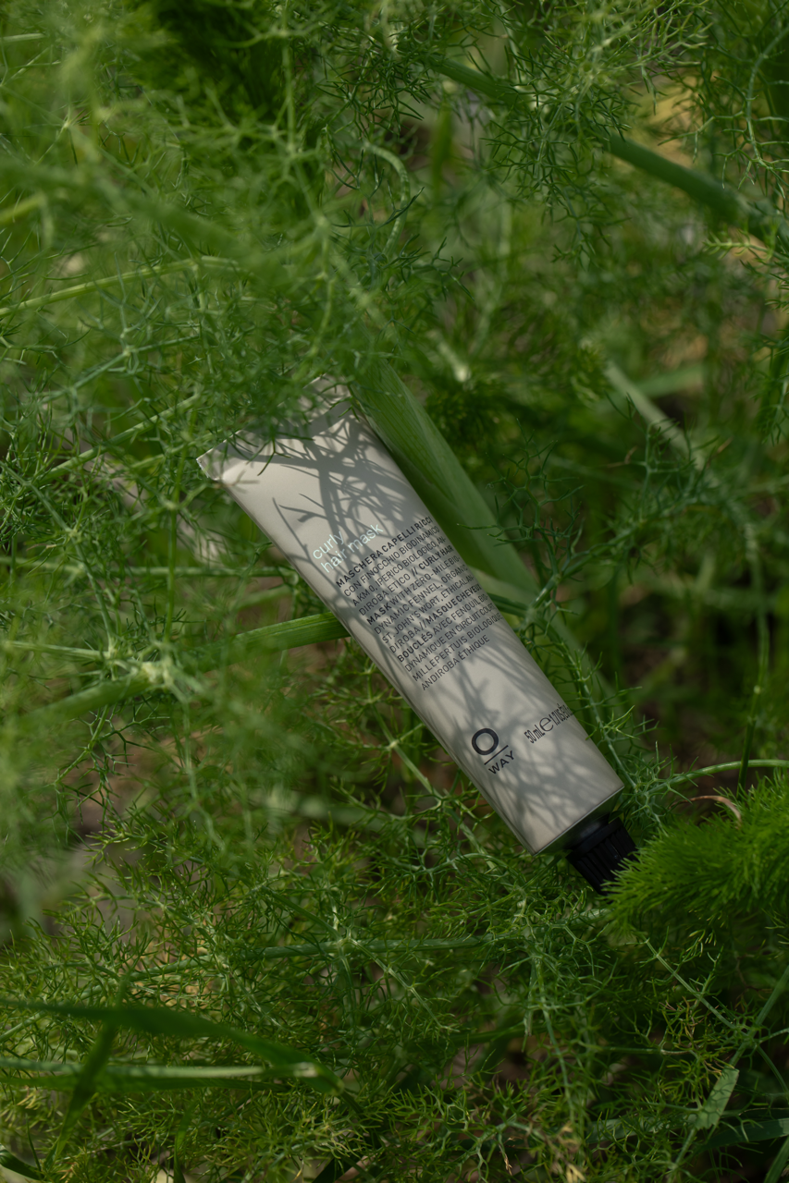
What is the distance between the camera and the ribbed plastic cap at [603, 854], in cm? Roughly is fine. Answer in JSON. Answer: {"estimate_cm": 30}
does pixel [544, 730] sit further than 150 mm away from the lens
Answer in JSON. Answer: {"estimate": true}
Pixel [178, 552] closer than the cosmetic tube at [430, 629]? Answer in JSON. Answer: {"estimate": false}
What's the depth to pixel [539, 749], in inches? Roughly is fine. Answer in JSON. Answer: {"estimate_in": 11}
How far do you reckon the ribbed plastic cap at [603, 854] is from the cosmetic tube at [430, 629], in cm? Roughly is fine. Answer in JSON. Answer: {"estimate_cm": 8}
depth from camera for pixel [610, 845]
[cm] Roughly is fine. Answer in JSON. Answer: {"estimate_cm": 30}
